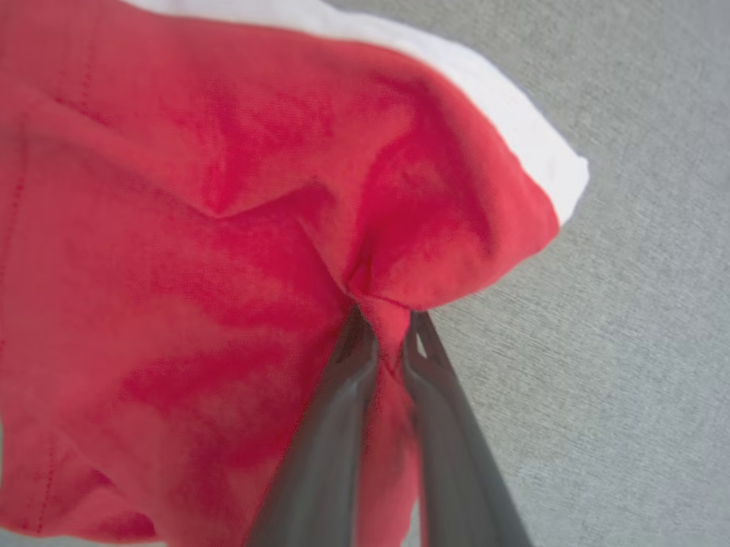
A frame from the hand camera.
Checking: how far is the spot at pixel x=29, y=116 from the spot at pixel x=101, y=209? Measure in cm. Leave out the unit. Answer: 3.3
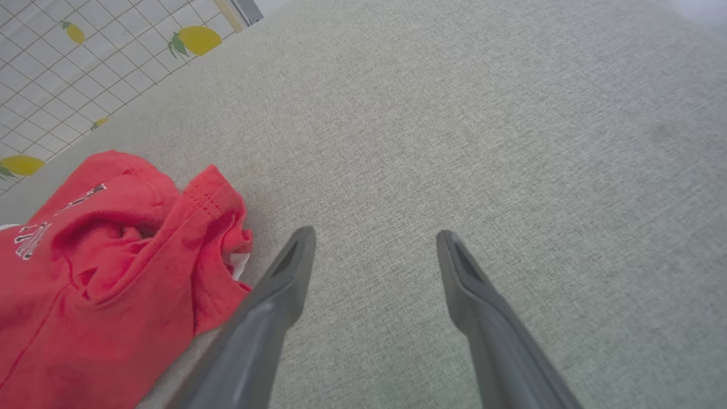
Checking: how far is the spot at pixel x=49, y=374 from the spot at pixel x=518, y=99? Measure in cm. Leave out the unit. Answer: 25.9
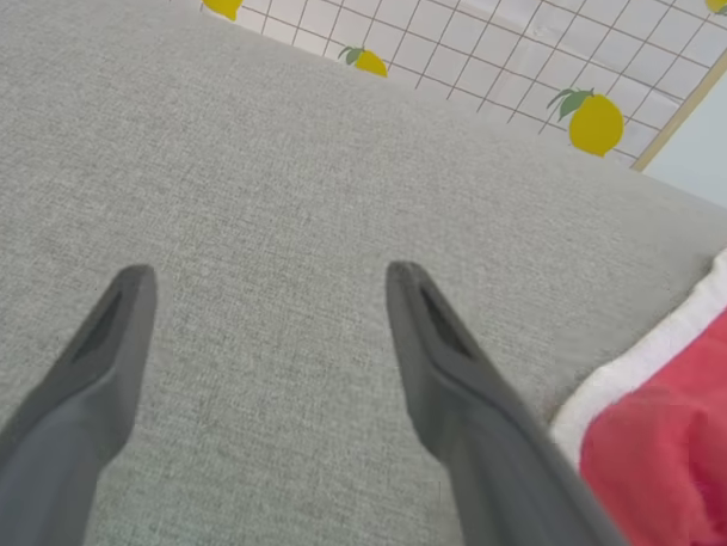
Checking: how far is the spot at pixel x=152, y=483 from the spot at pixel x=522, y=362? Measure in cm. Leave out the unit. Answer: 13.1
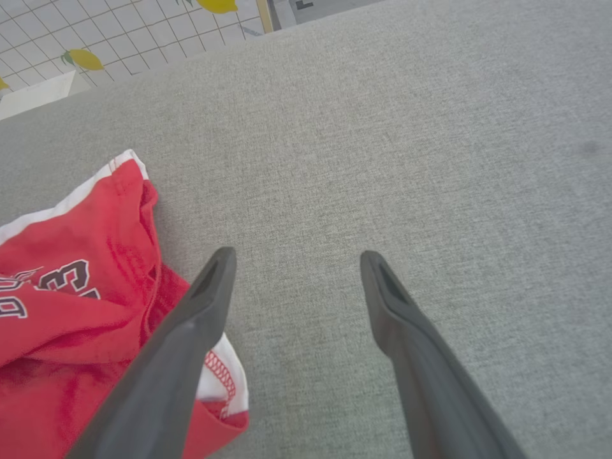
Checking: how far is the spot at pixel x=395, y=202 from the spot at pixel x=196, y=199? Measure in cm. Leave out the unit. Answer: 11.1
